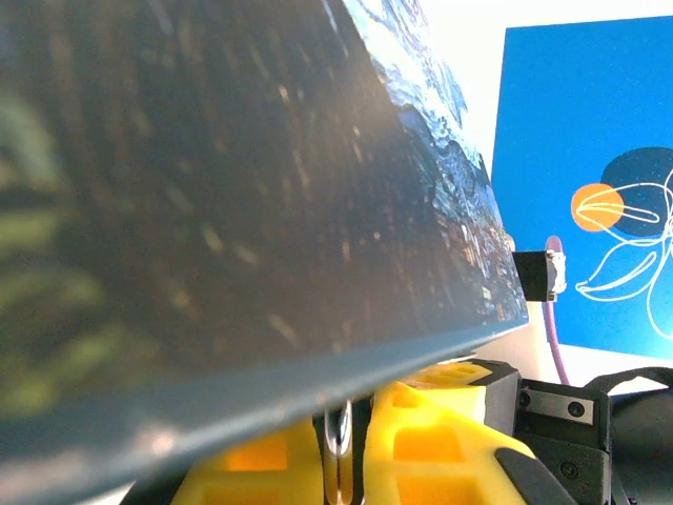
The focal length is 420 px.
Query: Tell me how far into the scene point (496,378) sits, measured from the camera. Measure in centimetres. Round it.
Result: Roughly 14 cm.
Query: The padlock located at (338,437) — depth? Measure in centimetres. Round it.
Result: 7 cm, roughly.
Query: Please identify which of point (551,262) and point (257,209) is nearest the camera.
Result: I'd say point (257,209).
